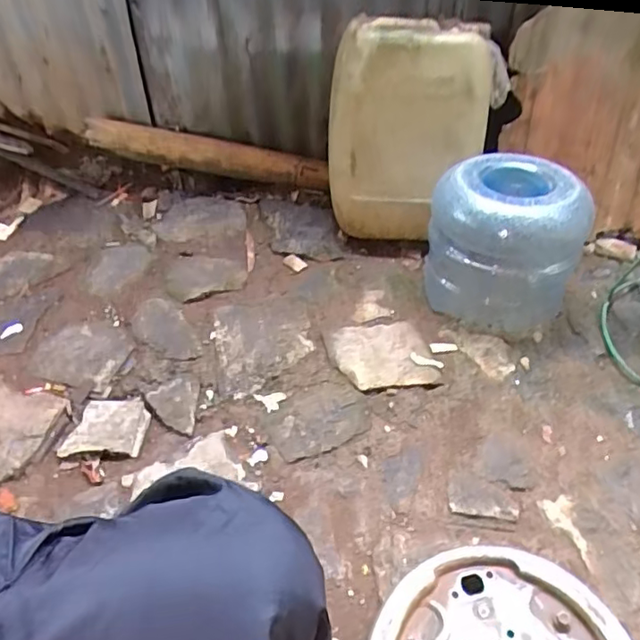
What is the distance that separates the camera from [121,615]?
10.11 inches

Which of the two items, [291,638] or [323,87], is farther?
[323,87]

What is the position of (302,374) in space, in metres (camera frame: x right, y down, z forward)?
(-0.029, 0.092, 0.942)

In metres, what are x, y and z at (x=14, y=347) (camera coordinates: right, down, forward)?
(-0.519, 0.046, 0.955)

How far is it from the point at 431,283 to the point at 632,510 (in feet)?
1.573

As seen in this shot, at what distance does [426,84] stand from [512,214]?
29.0 cm

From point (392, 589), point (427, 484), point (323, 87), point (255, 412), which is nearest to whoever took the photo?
point (392, 589)

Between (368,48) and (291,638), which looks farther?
(368,48)

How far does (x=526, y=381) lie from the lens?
92.2 centimetres

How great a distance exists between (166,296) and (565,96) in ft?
2.765

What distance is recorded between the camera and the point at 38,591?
27.1 cm

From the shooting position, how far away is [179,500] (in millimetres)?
306

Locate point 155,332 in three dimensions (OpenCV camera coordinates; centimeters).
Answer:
(-29.1, 2.3, 99.0)

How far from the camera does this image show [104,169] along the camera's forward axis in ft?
3.929

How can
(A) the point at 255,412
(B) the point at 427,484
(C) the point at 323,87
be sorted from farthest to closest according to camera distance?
(C) the point at 323,87
(A) the point at 255,412
(B) the point at 427,484

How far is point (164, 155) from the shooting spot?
1.150 meters

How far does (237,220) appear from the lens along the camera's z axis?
46.24 inches

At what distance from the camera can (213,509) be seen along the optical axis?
11.34 inches

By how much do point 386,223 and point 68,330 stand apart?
61.8cm

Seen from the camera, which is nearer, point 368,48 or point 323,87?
point 368,48

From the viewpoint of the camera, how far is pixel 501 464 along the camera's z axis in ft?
2.715

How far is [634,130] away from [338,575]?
97.0 centimetres

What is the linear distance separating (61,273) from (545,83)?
0.968m
